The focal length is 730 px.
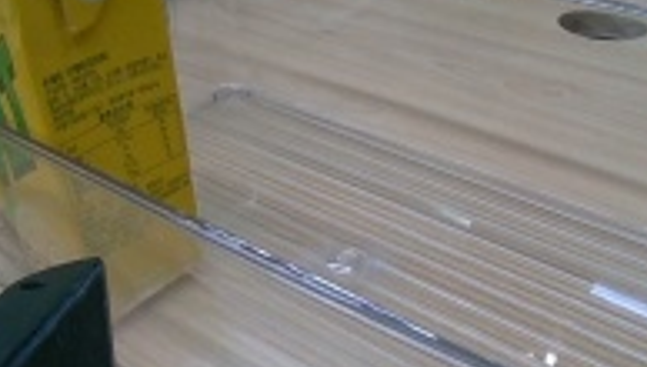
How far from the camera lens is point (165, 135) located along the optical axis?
0.683 ft

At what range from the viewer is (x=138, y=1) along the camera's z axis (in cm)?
18.7

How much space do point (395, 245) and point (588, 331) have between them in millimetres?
71

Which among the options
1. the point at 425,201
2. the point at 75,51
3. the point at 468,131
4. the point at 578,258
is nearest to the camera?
the point at 75,51

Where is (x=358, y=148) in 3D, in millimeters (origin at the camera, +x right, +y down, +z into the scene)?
(15, -14, 309)

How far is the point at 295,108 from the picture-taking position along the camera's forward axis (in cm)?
34.0

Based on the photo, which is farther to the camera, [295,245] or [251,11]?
[251,11]

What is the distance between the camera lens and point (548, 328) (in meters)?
0.215

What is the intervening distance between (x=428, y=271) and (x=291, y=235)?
52mm

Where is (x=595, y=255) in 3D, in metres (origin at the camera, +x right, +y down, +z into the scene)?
(0.092, 0.025, 0.244)

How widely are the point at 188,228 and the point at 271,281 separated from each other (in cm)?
2.0

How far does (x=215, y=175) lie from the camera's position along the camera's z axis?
295mm

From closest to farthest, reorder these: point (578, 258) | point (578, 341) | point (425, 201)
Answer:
point (578, 341) < point (578, 258) < point (425, 201)

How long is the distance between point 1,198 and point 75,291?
0.435 feet

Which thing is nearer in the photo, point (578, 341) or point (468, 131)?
point (578, 341)

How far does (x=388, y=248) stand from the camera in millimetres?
251

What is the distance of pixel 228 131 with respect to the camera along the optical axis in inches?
12.75

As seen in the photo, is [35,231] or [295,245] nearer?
[35,231]

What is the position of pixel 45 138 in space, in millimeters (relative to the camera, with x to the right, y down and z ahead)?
(-69, -11, 183)

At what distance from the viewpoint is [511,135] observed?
0.305 meters

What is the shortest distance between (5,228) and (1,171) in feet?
0.096

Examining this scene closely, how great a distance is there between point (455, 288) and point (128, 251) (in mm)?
111

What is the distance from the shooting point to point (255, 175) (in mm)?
294
